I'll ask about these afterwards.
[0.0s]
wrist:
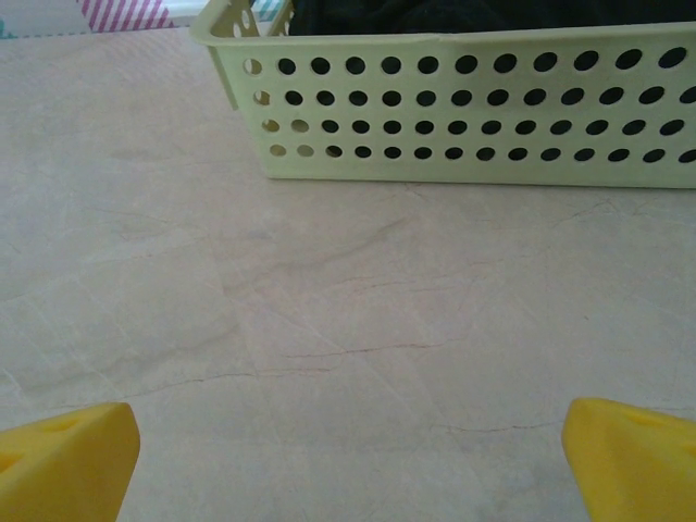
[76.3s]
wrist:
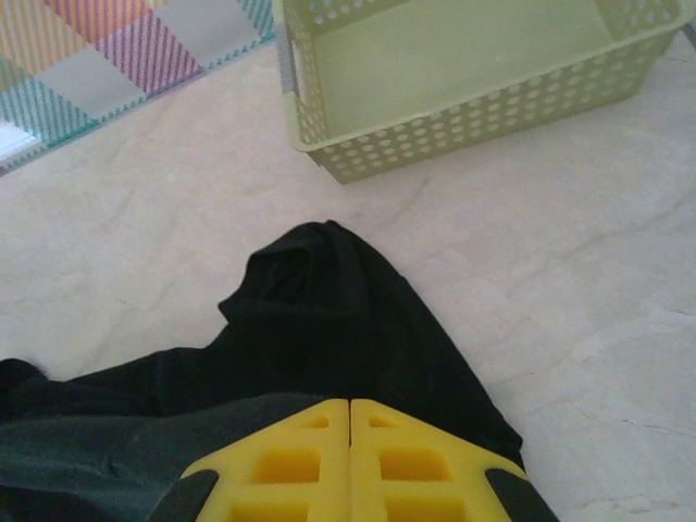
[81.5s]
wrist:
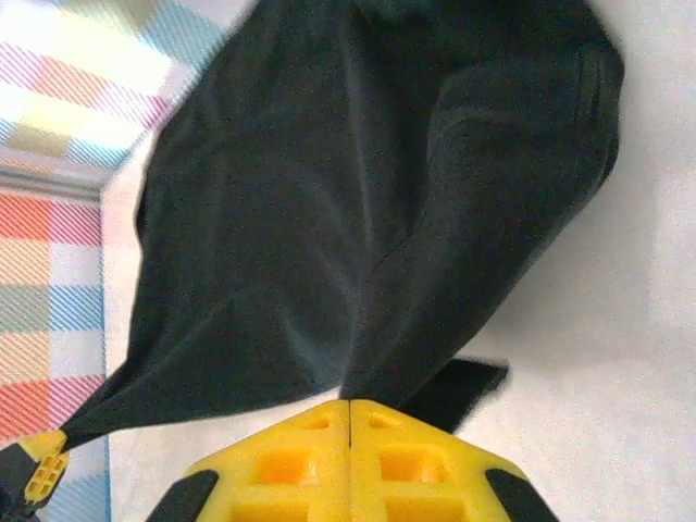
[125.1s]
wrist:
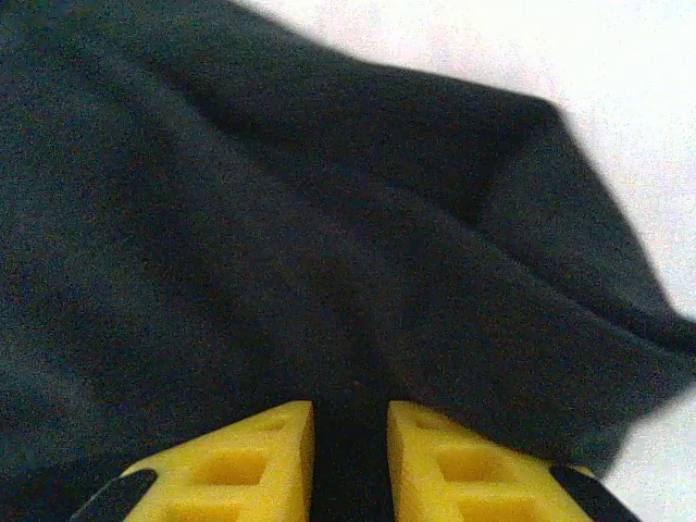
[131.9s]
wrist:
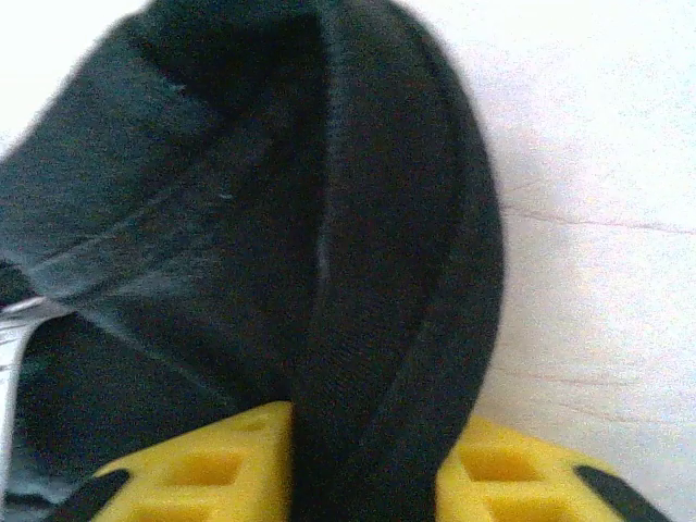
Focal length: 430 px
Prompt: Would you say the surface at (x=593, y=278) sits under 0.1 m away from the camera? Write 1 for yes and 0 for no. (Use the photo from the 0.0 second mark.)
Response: 0

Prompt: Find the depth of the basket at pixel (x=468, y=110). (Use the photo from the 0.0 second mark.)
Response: Approx. 0.182 m

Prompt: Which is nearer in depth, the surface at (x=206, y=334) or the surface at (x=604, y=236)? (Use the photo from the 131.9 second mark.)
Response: The surface at (x=604, y=236)

